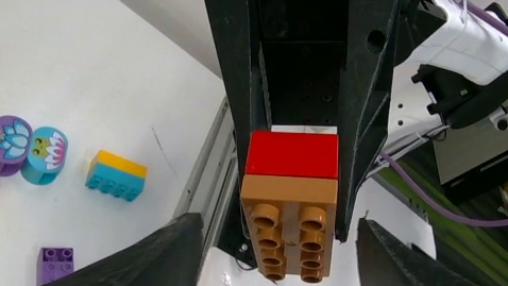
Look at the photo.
Input: If only the left half of the picture were blacked out, would the purple brick at (x=55, y=261) be mostly blacked out too?
Output: yes
Input: If the picture loses rows of pixels from its bottom, does the blue-and-yellow brick at (x=117, y=175) outlast the purple brick at (x=55, y=261)?
Output: yes
